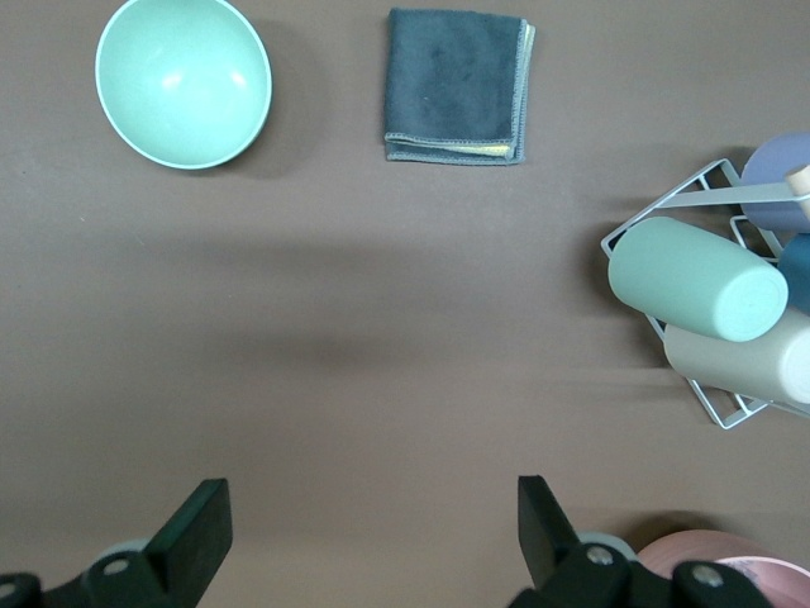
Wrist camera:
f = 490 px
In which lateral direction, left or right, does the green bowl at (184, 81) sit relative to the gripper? Left.
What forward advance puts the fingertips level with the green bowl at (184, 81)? Approx. 11 in.
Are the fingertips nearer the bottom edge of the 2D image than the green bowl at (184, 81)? Yes.
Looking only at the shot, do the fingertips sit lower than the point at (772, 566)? No.
